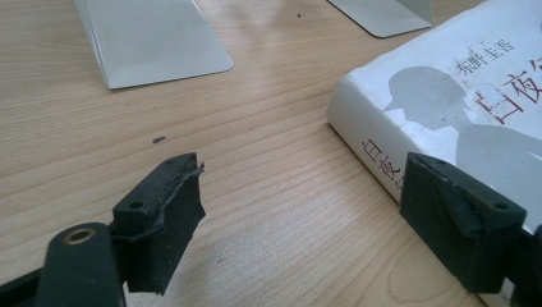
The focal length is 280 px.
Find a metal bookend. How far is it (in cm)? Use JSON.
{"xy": [152, 40], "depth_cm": 20.6}
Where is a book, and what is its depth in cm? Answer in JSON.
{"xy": [441, 101], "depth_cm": 14.8}
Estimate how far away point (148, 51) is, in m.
0.198
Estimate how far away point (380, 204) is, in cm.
15.6
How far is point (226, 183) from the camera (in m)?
0.148
